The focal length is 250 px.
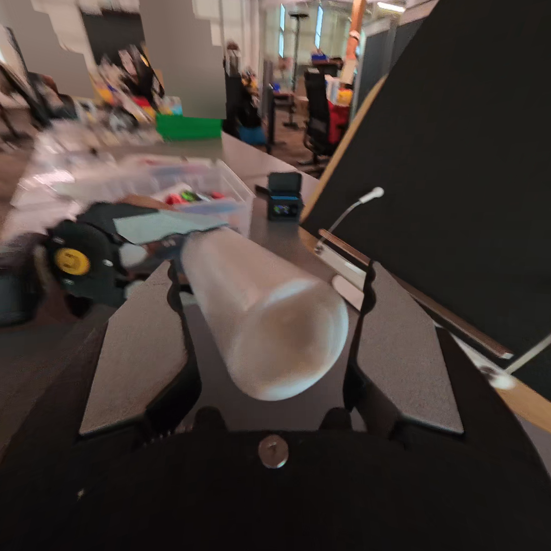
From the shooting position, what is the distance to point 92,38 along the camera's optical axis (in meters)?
4.62

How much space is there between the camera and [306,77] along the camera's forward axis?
2364 millimetres

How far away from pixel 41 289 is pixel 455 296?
340mm

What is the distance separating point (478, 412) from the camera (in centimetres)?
6.1

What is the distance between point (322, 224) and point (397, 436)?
28.9cm

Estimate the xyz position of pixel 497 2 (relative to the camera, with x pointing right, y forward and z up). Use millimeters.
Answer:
(206, 239, 253)

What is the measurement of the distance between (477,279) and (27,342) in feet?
1.55

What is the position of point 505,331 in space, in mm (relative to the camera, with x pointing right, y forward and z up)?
(179, 195, -43)

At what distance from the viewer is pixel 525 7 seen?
224 millimetres

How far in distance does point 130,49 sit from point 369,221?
6644 mm

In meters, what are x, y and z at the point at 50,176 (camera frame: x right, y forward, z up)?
(-0.635, 0.700, 0.279)

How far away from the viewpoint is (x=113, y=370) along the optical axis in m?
0.07

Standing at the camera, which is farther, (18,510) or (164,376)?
(164,376)

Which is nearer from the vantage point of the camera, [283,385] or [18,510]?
[18,510]

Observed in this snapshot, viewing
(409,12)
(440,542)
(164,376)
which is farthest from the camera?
(409,12)

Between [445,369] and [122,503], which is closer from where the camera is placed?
[122,503]

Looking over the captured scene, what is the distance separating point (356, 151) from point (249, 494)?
0.34 metres

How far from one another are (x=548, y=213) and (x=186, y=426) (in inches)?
13.53

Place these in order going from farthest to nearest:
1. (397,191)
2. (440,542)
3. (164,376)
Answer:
(397,191) → (164,376) → (440,542)

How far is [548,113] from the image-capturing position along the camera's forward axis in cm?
19.9

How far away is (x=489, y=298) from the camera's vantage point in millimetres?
205

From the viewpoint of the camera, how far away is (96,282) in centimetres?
24.0

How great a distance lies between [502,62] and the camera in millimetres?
225
